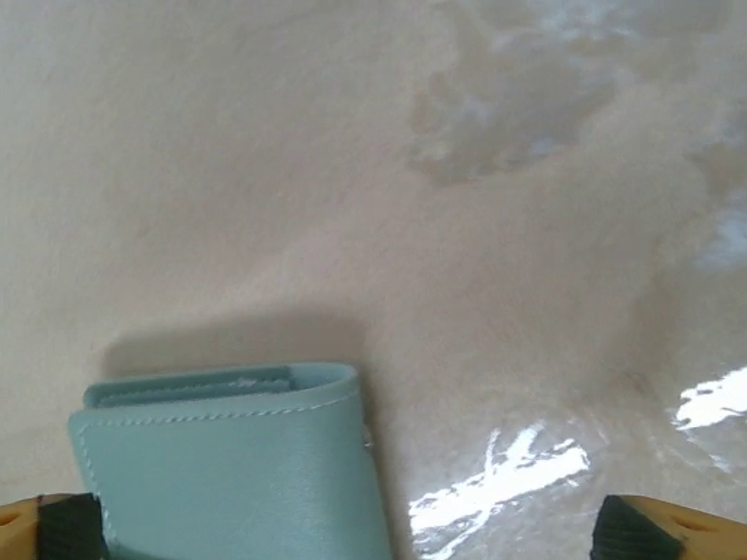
> Are my fingertips within 1.8cm of the small green snap-closure wallet?
A: Yes B: No
B
